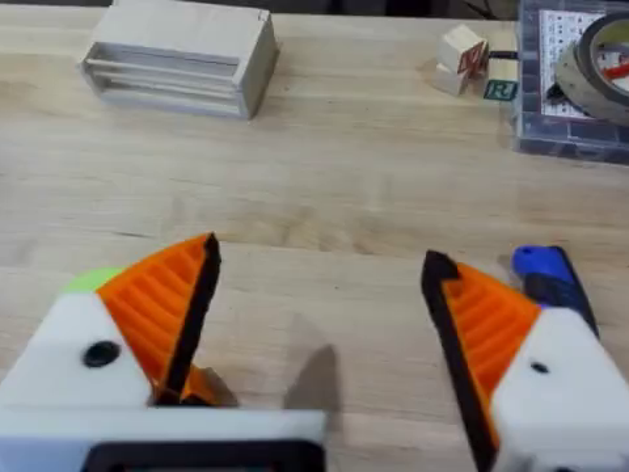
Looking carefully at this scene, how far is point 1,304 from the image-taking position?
0.439 metres

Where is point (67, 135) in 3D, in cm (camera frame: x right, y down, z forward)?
(-27.0, -11.0, 52.3)

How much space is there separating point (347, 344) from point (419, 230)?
12.6 cm

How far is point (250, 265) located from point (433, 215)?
17.6 cm

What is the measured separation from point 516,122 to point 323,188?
0.644 feet

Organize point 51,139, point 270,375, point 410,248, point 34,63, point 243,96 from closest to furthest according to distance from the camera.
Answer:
point 270,375, point 410,248, point 243,96, point 51,139, point 34,63

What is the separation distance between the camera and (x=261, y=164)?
1.606 ft

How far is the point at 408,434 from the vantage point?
1.213 ft

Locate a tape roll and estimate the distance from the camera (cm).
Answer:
(625, 53), 47.3 cm

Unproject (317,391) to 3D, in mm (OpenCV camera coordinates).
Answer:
(3, 125, 388)

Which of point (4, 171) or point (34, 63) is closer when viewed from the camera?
point (4, 171)

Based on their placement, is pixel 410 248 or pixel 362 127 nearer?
pixel 410 248

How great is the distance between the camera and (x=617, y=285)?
41.0cm

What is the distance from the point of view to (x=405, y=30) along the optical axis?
56.0cm

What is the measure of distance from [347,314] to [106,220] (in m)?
0.254

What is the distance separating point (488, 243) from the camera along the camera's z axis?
435mm

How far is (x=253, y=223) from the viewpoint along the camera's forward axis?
0.460 metres

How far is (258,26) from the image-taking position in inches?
19.79
